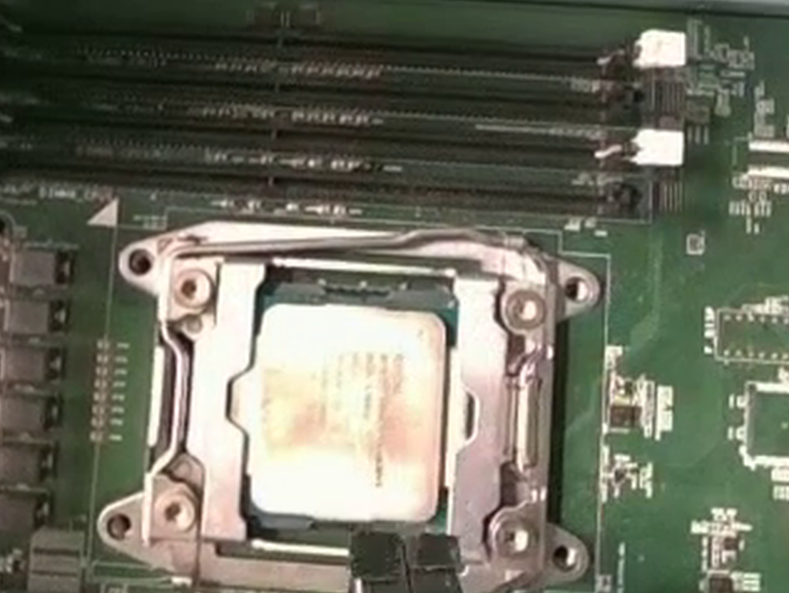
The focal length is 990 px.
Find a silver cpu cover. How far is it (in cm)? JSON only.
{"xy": [382, 392], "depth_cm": 20.3}
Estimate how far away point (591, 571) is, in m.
0.206
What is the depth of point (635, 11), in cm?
21.8
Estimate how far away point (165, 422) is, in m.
0.208
